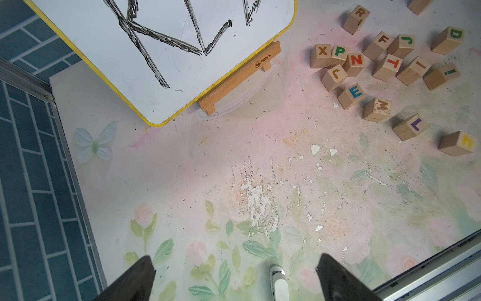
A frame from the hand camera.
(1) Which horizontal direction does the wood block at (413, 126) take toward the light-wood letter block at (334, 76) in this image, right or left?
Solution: Left
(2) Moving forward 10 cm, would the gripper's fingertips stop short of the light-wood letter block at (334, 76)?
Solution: Yes
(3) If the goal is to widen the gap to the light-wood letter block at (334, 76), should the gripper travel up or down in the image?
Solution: Down
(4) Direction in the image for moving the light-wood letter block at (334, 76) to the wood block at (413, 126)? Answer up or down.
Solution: Down
